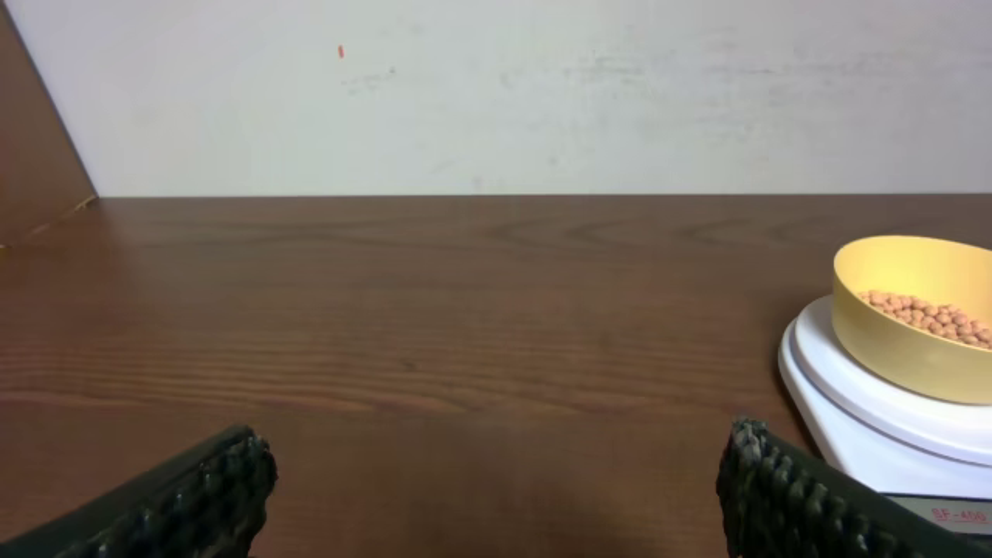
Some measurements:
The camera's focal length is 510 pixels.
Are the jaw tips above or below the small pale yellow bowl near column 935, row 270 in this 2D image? below
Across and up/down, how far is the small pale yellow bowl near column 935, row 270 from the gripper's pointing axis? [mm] 277 mm to the right / 62 mm down
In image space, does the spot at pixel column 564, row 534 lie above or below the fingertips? below
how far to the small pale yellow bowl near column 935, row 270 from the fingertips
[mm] 358 mm
